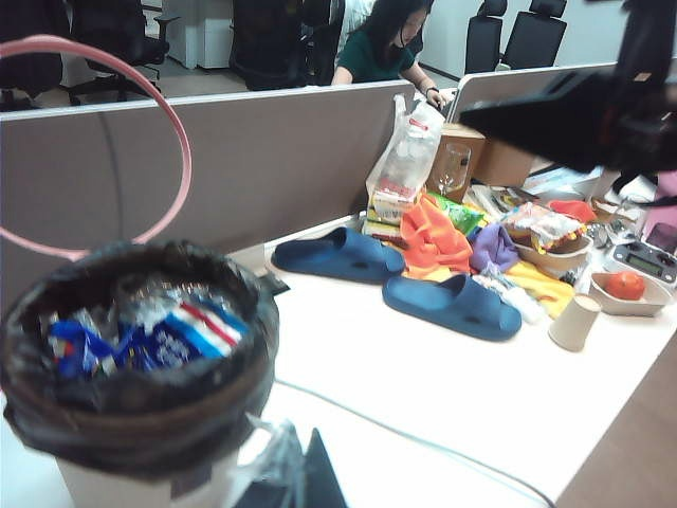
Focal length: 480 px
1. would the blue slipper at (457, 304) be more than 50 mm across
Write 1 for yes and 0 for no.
1
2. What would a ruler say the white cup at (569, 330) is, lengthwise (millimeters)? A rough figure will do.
110 mm
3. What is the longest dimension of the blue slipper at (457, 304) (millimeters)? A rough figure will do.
269 mm
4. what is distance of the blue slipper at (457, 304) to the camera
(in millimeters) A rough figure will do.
915 mm
